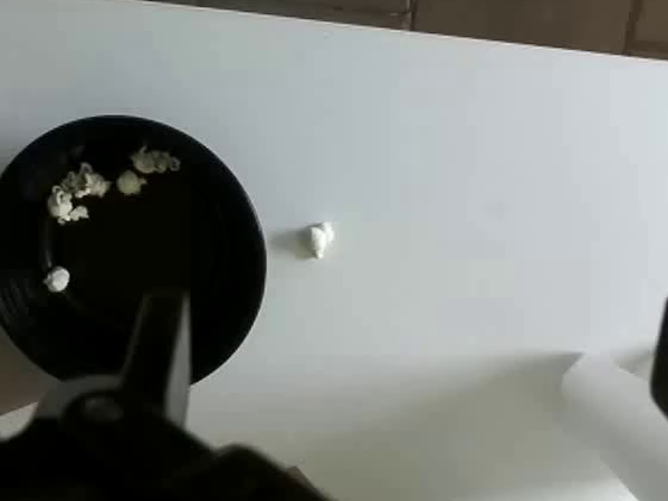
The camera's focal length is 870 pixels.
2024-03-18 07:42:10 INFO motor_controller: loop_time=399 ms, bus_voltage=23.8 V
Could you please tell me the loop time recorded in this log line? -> 399 ms
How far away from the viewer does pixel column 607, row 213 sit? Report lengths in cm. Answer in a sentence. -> It's 58.0 centimeters away.
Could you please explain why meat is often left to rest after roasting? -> Resting lets the juices settle back through the meat, so less is lost when it is carved.
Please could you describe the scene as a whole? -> A dark, round dish holding several pale, popcorn-like pieces sits at the left of a plain white surface. One more pale piece lies by itself near the middle, and there is a white object at the lower right. Dark, blurry gripper parts reach into view from the lower left.
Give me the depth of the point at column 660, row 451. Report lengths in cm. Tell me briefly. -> Roughly 49.0 centimeters from the viewpoint.
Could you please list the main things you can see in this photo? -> Black plate, popcorn-like pieces, white table, gripper parts
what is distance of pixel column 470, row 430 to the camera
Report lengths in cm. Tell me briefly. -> Maybe 61.9 centimeters.
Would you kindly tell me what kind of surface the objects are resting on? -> They are resting on a smooth, white tabletop.
